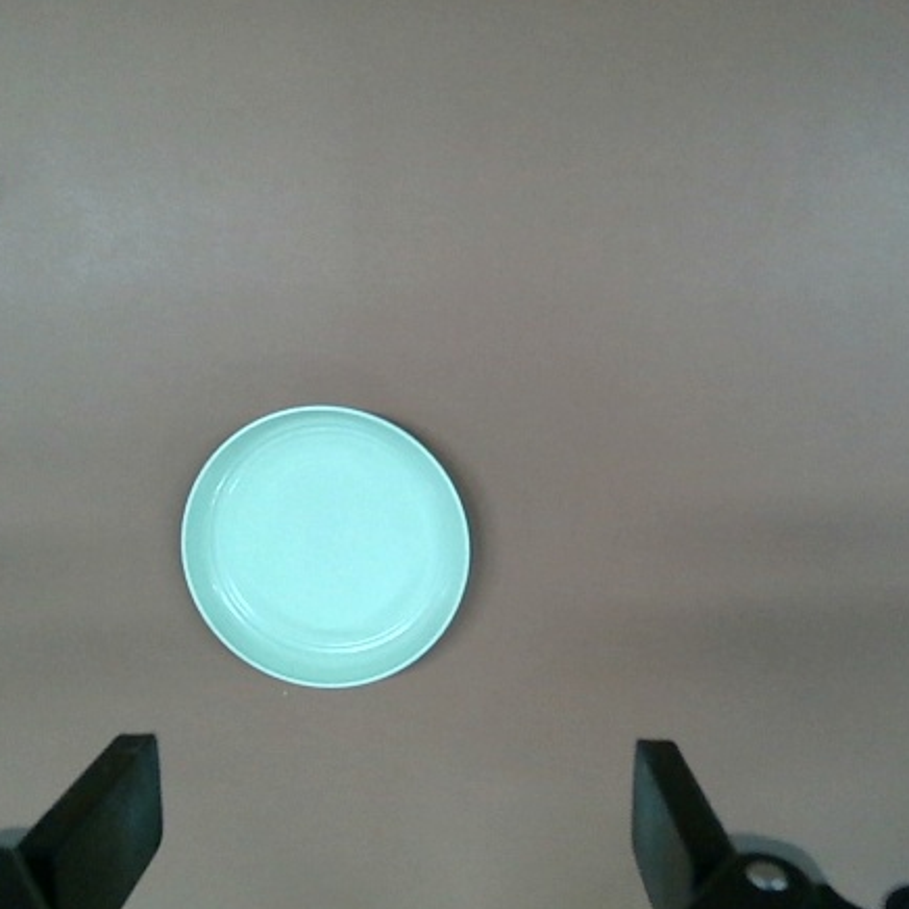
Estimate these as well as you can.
How far is the green plate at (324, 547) beyond where the jaws currently end, along the gripper axis (mm)?
Answer:
409 mm
How far sideways must you move the gripper to be aligned with the green plate (mm)?
Answer:
80 mm to the left
